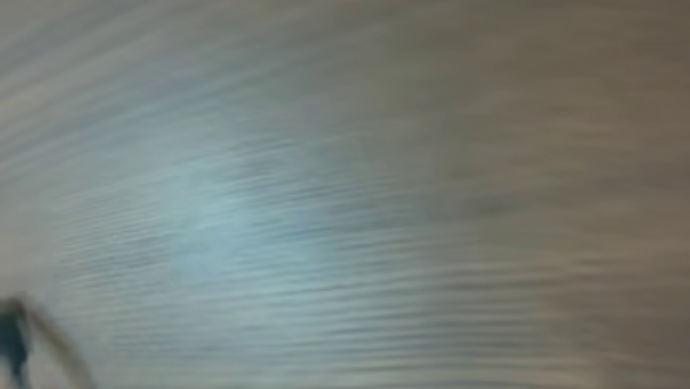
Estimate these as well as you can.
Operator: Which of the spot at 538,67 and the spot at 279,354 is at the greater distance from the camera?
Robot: spot at 279,354
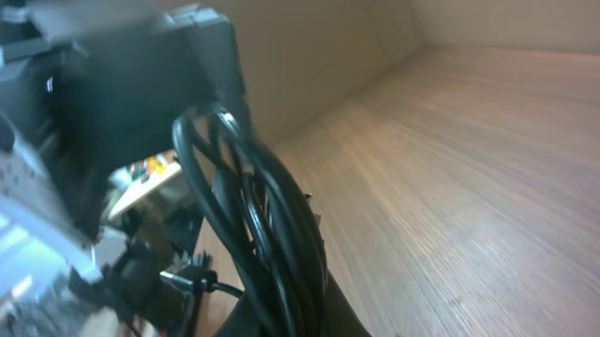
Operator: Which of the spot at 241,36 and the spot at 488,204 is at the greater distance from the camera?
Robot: spot at 241,36
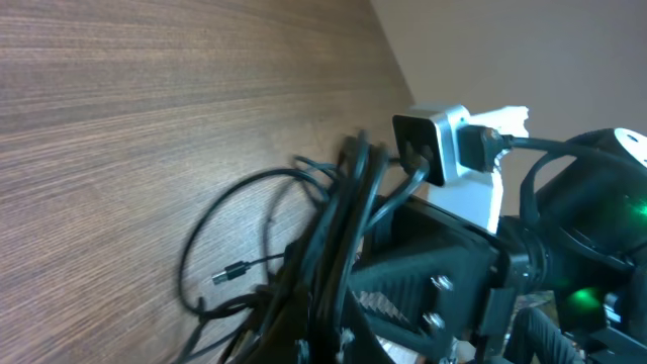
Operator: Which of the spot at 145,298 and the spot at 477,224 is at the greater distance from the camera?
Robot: spot at 145,298
